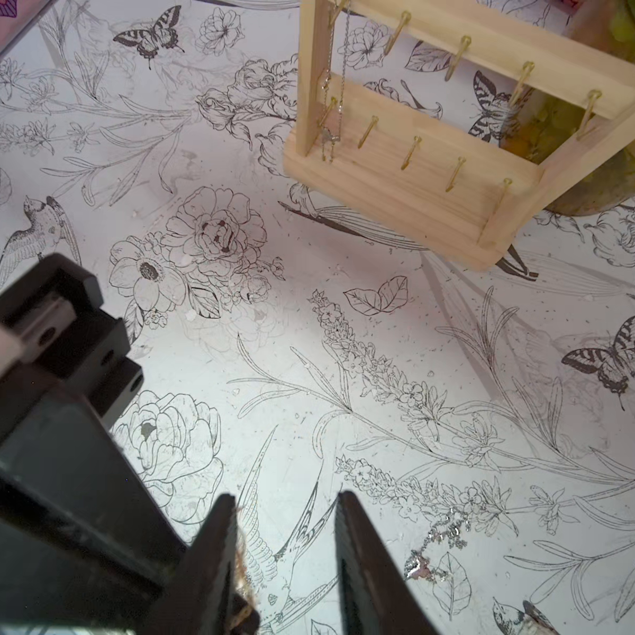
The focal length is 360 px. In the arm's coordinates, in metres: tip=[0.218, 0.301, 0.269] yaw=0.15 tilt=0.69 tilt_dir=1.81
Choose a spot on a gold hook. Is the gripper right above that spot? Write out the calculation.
Gold hook: at (464, 41)
Spot straight below the gripper: (306, 432)
Offset right in the picture: about 0.101 m
Offset up in the picture: about 0.229 m
Picture right, in the arm's axes = (cos(yaw), sin(yaw)) = (cos(0.15), sin(0.15)) = (0.989, 0.149)
Picture up, in the arm's axes = (-sin(yaw), cos(yaw)) = (-0.149, 0.989)
Move = offset right * picture right + offset up * picture up = 0.101 * (0.989, 0.149) + 0.229 * (-0.149, 0.989) = (0.066, 0.242) m
New position = tip + move = (0.218, 0.301) + (0.066, 0.242) = (0.284, 0.543) m
Length of the move = sqrt(0.066^2 + 0.242^2) = 0.251 m
Lined up (within 0.02 m)? 0.251 >= 0.02, so no
